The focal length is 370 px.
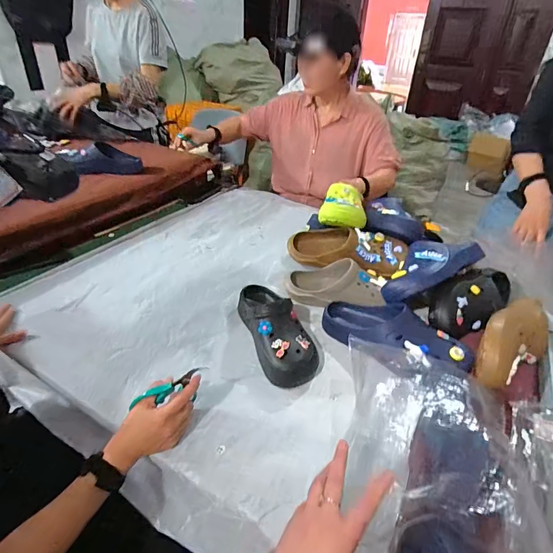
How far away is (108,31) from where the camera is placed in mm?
1511

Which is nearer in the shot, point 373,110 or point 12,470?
point 12,470

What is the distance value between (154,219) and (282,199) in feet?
1.49

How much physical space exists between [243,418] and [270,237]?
0.62 m

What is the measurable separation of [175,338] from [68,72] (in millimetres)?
1233

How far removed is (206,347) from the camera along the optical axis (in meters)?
0.73

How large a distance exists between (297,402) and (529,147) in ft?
3.50

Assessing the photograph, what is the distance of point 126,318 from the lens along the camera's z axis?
78.4cm

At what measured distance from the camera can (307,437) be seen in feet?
1.92

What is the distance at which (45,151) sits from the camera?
422 mm

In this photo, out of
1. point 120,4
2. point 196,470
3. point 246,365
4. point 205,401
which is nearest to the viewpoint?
point 196,470

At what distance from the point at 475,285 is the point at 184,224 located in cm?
83.3

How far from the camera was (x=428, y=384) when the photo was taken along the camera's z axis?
66.6 cm

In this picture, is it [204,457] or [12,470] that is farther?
[12,470]

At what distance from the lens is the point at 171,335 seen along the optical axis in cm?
74.4

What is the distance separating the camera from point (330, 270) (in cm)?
87.3

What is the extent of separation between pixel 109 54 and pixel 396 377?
1.67 m

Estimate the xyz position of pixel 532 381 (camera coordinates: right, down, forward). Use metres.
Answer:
(0.492, 0.203, 0.721)

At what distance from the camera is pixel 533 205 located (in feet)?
3.46

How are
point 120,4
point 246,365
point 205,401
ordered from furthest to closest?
point 120,4
point 246,365
point 205,401

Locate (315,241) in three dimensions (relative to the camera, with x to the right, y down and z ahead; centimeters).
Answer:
(9.7, -8.7, 92.4)

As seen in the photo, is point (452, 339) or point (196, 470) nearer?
point (196, 470)

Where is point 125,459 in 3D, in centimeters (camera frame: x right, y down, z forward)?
(-21.3, 25.9, 52.9)
